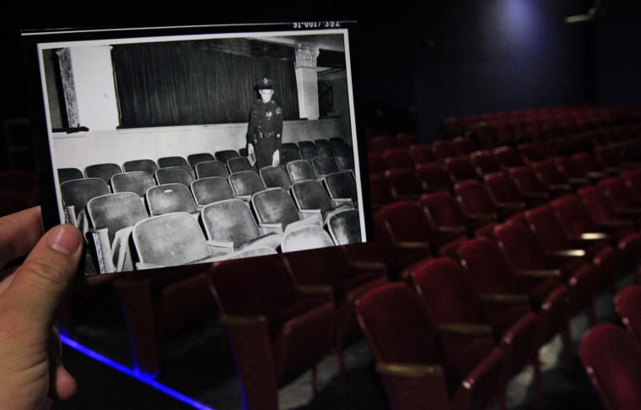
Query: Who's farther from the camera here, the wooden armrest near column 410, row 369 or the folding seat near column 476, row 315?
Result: folding seat
